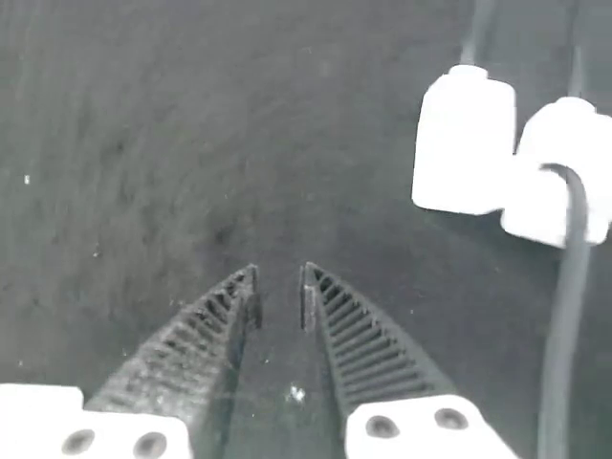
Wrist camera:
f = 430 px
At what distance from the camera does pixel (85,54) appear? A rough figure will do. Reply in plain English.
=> Its depth is about 0.19 meters.
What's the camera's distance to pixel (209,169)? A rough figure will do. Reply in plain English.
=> Its depth is about 0.18 meters.
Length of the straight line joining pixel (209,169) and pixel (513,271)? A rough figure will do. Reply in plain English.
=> 0.13 meters or so.
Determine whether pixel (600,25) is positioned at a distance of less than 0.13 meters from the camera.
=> No.
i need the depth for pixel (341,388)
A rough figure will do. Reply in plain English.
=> Roughly 0.09 meters from the viewpoint.
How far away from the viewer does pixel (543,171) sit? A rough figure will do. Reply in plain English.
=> I'd say 0.16 meters.
